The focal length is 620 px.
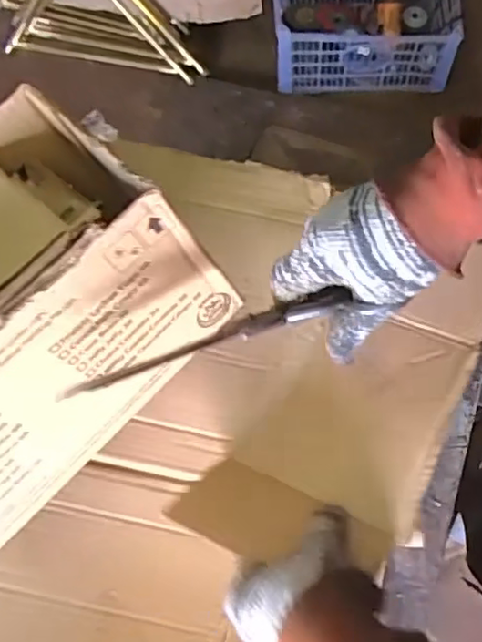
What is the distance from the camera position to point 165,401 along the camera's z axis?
1.868ft

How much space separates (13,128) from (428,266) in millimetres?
331

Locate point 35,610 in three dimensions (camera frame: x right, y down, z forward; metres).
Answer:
(-0.164, 0.237, 0.539)

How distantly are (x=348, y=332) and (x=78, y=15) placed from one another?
1244 millimetres

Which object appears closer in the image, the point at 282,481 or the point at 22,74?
the point at 282,481

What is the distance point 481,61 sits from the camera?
54.33 inches

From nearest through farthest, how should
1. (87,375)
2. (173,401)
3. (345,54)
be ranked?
(87,375) → (173,401) → (345,54)

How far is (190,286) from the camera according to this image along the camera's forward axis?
1.532 ft

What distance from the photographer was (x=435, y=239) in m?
0.372

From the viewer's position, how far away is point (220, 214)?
60.5 cm

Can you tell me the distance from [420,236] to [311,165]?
1.026 meters

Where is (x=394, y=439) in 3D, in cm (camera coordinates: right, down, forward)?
(13.1, 10.1, 51.2)

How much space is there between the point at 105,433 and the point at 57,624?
170mm

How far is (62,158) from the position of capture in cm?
52.7

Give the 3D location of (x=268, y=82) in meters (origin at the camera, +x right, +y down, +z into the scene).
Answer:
(0.070, -0.558, 1.445)

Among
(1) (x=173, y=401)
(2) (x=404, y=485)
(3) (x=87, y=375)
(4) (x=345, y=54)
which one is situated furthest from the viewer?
(4) (x=345, y=54)

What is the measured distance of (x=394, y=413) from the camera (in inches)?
20.33

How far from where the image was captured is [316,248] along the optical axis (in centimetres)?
39.3

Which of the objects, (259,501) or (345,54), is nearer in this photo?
(259,501)

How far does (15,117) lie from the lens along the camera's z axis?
1.622 ft

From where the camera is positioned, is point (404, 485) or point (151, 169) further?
point (151, 169)

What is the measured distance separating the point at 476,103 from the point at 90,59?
0.883 m

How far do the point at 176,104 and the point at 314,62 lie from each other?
32.0 centimetres
